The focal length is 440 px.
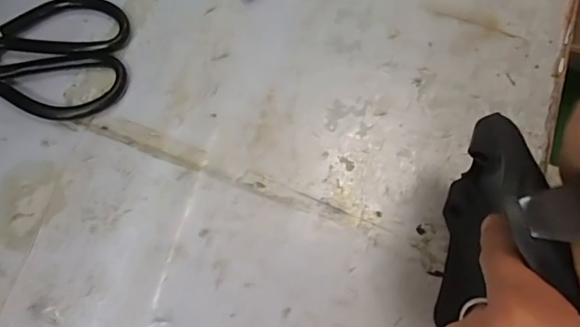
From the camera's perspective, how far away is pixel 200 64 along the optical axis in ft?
1.087

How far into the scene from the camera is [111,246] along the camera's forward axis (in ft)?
0.970

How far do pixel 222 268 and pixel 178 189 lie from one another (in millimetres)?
61

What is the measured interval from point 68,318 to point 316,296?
0.155m

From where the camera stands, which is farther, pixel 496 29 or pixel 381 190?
pixel 496 29

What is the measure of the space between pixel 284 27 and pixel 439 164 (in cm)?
15.6

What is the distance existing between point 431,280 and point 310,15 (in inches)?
8.38

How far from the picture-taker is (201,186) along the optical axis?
1.007ft

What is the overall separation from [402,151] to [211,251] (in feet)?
0.489

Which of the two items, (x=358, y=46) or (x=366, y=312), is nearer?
(x=366, y=312)

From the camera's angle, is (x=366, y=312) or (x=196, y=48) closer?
(x=366, y=312)

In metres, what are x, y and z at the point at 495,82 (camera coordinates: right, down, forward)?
(0.156, -0.062, 0.331)

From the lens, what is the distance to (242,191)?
30.8 cm

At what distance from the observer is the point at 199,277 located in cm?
29.1

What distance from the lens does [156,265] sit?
293 mm

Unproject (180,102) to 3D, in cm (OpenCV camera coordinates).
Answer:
(-8.1, -4.5, 32.3)

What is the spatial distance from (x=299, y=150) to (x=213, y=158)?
61 millimetres

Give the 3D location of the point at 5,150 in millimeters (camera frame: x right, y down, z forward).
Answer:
(-201, -10, 311)

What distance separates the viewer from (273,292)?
29.2cm

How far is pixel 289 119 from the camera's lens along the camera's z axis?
0.320 meters

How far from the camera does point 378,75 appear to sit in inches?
13.06
